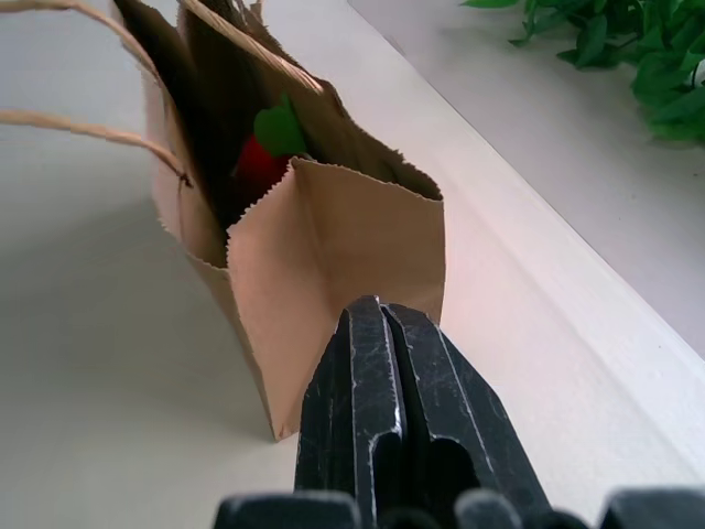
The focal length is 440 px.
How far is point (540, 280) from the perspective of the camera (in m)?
0.247

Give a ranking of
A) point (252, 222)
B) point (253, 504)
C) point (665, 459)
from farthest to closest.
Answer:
point (665, 459), point (252, 222), point (253, 504)

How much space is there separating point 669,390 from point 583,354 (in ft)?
0.136

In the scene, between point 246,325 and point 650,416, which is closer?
point 246,325

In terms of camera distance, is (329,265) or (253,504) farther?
(329,265)

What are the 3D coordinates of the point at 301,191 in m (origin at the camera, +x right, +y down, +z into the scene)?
(-0.016, -0.026, 0.153)

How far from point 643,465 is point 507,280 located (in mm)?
107

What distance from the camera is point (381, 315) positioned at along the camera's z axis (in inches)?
3.09

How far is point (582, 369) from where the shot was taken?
21.6cm

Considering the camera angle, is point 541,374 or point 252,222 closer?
point 252,222

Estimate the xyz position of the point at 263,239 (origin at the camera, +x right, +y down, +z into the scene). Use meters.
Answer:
(-0.026, -0.008, 0.139)

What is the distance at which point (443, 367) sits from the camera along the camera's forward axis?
6.8cm

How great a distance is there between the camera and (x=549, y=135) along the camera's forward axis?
334mm

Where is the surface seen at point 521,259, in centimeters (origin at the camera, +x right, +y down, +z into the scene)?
(10.4, -0.3, 25.6)

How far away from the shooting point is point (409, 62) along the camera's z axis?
0.374 m

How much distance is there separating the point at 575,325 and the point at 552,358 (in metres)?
0.025

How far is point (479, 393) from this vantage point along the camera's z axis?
65mm

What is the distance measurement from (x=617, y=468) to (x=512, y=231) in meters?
0.136

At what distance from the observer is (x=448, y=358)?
0.230ft

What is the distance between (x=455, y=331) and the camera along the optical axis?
0.749 feet

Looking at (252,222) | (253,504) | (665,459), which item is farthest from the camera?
(665,459)

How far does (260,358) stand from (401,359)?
96mm
